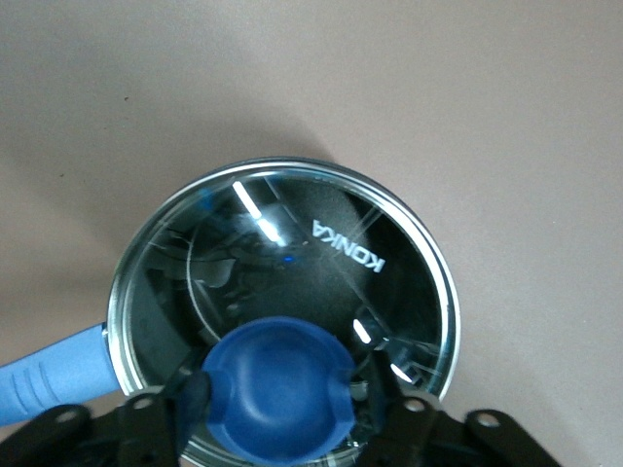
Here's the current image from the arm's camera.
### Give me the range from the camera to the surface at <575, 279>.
It's 27.3cm away.

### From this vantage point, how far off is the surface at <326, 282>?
Its depth is about 18.0cm.

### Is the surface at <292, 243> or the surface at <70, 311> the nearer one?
The surface at <292, 243> is in front.

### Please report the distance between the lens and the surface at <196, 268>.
I'd estimate 18.3cm.

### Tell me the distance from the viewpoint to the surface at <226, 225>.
About 17.6cm from the camera.

